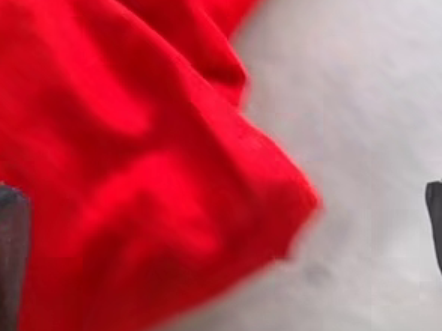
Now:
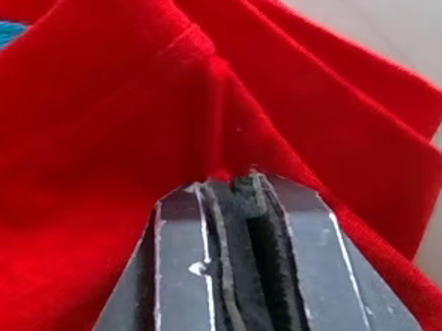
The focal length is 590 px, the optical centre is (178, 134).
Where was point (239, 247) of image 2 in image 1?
on the gripper
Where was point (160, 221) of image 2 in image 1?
on the gripper
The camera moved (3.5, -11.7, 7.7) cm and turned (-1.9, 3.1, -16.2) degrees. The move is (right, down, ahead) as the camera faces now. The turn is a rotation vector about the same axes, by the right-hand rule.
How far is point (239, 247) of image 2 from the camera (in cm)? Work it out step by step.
Match in image 1: it moves with the camera, so can't triangulate
Depth ≈ 7.2 cm
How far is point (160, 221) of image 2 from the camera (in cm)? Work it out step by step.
Match in image 1: it moves with the camera, so can't triangulate
Depth ≈ 7.7 cm
